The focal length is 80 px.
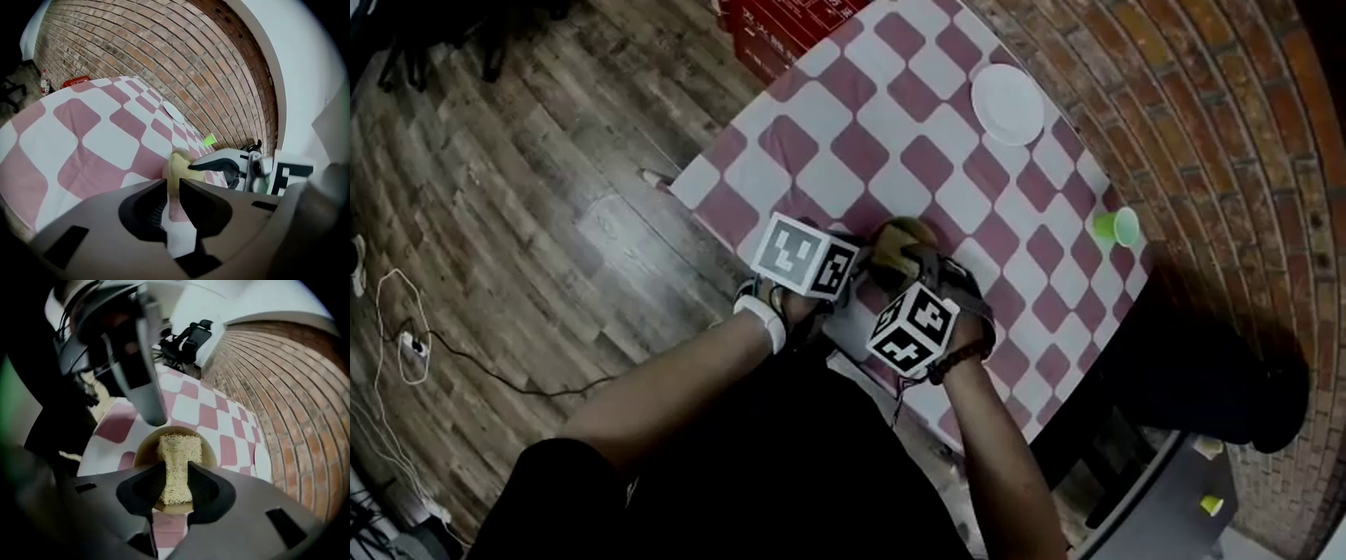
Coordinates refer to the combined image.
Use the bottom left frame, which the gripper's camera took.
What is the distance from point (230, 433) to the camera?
0.23 meters

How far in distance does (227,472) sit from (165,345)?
82.46 inches

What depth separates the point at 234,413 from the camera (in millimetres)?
295

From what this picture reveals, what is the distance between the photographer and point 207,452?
12.1 centimetres

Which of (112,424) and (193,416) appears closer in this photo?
(112,424)

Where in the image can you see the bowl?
[208,444]

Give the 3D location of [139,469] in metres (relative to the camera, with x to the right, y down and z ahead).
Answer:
(-0.037, 0.048, 0.072)

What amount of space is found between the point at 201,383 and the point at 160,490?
0.36 metres

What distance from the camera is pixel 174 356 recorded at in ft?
3.84

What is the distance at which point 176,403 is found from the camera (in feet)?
0.72

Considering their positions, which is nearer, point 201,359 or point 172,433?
point 172,433

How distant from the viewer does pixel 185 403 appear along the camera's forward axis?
0.753ft

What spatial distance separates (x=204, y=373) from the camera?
5.570 ft

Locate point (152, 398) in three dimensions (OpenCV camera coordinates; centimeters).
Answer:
(-2.2, -2.1, 7.2)

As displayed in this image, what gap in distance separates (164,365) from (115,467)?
6.766ft

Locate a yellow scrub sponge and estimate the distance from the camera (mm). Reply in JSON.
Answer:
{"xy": [177, 452], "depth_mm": 115}

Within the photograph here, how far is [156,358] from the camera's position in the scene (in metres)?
1.74

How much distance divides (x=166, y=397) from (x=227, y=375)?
96.1 cm

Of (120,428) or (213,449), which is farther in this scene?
(213,449)
